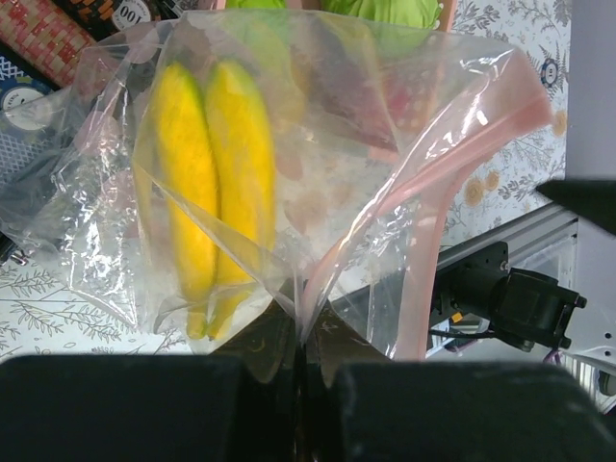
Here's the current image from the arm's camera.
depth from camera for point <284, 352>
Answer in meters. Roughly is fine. approximately 0.08 meters
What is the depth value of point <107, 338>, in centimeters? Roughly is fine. approximately 34 centimeters
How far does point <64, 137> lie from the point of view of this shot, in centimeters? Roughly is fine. approximately 27 centimeters
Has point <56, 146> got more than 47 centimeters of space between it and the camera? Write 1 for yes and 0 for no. 0
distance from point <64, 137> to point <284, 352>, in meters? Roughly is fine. approximately 0.26 meters
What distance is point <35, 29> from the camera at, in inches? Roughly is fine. approximately 10 inches
